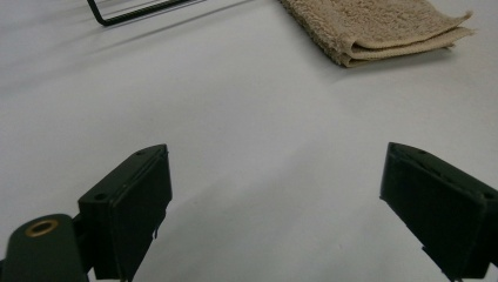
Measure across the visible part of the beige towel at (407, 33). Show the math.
True size ≈ 13.2 cm
Endpoints: (309, 33), (471, 33)
Size in pixels = 471 - 309 = 162 px
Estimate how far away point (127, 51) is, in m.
0.182
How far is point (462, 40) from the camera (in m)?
0.228
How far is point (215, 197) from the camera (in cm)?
13.0
